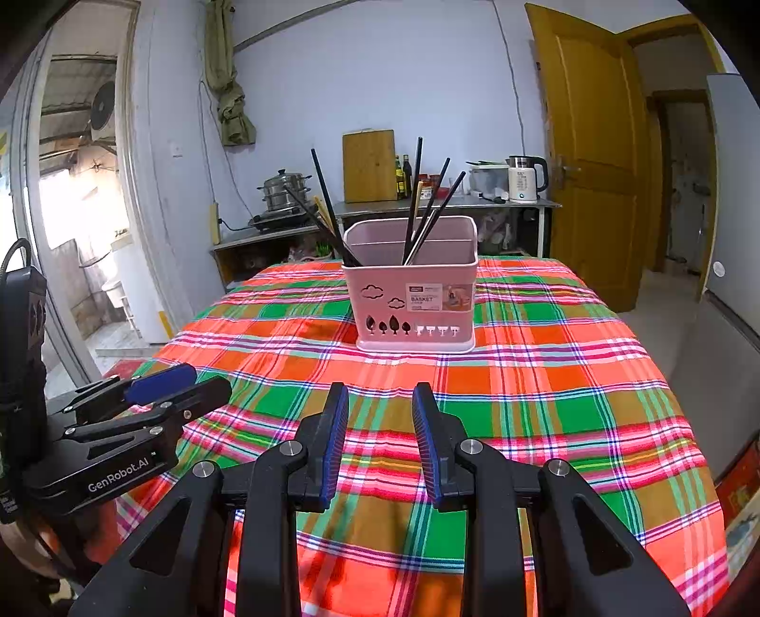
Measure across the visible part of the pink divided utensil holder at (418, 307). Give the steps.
True span ≈ 13.8 cm
Opposite edges: (347, 286), (474, 283)
Span in pixels = √((474 - 347)² + (286 - 283)²) = 127 px
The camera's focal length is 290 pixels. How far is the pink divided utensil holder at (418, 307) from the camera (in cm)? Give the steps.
Distance = focal length · true span / span in pixels = 290 · 13.8 / 127 = 31.5 cm
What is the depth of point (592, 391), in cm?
22.8
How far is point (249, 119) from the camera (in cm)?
145.2
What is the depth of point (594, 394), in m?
0.22
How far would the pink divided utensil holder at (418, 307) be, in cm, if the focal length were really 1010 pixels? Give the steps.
Distance = focal length · true span / span in pixels = 1010 · 13.8 / 127 = 109.7 cm
